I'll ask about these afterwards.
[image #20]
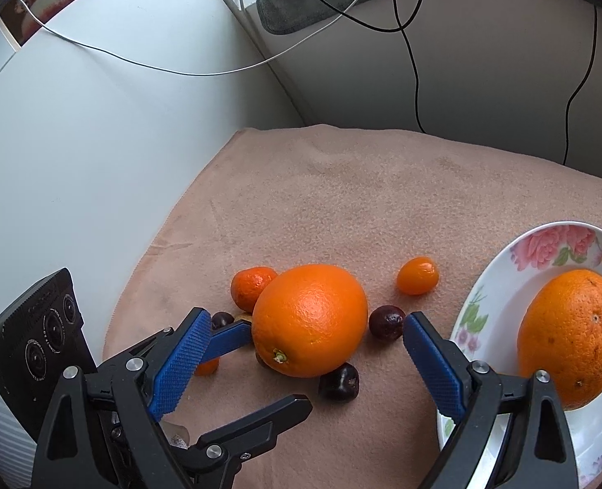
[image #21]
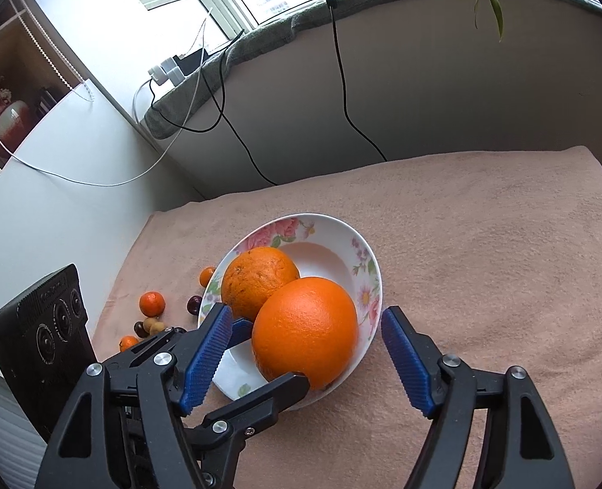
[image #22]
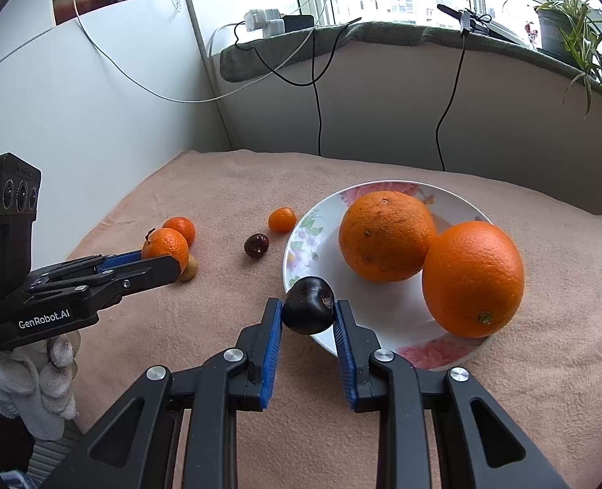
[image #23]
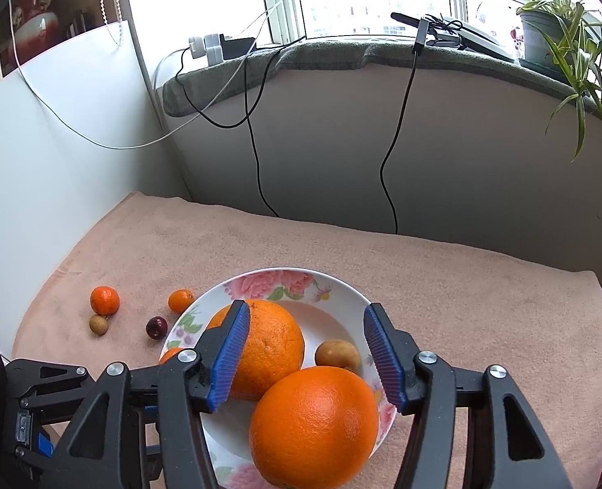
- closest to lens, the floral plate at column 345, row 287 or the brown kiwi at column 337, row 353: the brown kiwi
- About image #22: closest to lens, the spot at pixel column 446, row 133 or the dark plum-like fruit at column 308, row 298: the dark plum-like fruit at column 308, row 298
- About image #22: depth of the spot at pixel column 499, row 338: 5.3 inches
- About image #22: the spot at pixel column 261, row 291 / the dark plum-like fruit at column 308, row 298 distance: 4.3 inches
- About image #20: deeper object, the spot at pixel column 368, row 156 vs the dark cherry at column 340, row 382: the spot at pixel column 368, row 156
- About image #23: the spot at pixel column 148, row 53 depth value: 14.2 inches
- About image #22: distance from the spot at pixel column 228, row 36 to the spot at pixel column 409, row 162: 20.1 inches
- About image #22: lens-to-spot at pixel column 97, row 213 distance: 13.4 inches
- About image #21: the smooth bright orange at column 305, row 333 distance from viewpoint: 4.9 inches
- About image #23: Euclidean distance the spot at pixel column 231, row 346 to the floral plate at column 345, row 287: 4.7 inches
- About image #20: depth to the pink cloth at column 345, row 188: 9.0 inches
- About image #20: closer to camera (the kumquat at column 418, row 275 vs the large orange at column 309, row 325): the large orange
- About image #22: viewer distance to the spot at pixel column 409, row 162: 16.6 inches
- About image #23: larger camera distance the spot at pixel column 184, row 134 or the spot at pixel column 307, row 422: the spot at pixel column 184, row 134
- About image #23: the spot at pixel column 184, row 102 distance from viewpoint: 15.8 inches
